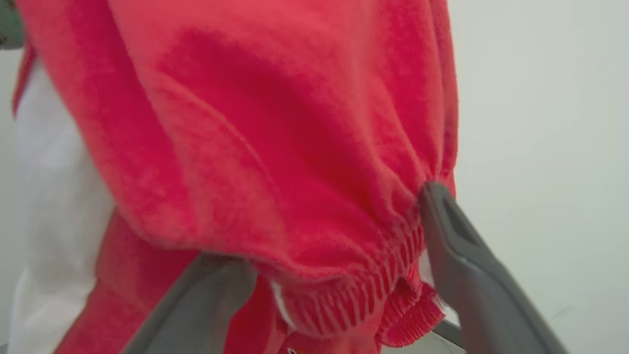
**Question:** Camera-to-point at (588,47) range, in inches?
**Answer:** The point at (588,47) sits about 21.8 inches away.

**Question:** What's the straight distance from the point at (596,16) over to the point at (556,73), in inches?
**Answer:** approx 3.4 inches

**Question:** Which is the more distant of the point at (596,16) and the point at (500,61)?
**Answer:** the point at (500,61)

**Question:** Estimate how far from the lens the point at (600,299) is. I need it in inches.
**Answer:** It's 24.0 inches away.

